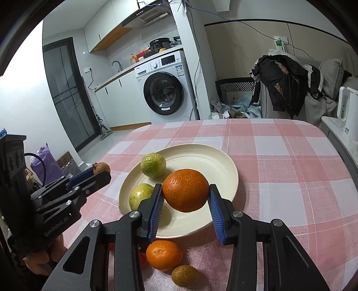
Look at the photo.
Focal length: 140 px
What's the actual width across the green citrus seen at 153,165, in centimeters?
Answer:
About 4.7 centimeters across.
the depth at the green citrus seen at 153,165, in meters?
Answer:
Close to 0.236 meters.
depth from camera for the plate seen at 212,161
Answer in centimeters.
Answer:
It's roughly 25.1 centimeters from the lens.
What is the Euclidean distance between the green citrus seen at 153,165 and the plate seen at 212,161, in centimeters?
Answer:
About 10.7 centimeters apart.
